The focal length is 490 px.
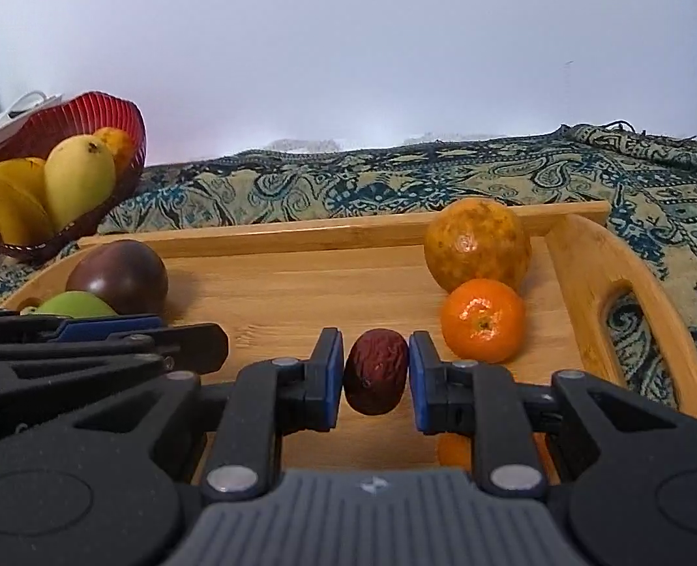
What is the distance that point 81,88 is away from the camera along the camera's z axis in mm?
592

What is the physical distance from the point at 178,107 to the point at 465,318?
21.12 inches

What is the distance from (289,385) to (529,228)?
0.213 m

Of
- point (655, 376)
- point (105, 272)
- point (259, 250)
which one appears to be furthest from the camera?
point (259, 250)

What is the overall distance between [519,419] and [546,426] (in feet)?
0.042

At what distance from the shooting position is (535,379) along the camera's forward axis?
0.630 ft

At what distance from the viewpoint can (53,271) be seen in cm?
29.0

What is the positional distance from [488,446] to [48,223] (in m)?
0.443

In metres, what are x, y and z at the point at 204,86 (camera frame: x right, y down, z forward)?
(-0.187, -0.244, 0.562)

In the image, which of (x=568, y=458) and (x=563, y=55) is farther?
(x=563, y=55)

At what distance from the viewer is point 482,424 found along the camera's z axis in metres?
0.076

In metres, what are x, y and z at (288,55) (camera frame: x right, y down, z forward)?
(-0.073, -0.264, 0.522)

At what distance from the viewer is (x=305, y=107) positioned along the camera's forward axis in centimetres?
55.7

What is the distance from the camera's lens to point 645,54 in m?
0.435

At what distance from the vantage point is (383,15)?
0.477m

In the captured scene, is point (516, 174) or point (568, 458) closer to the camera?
point (568, 458)

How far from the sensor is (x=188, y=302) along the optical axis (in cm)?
28.2

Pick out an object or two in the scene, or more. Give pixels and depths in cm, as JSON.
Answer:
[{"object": "tangerine", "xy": [482, 321], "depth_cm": 19.1}]
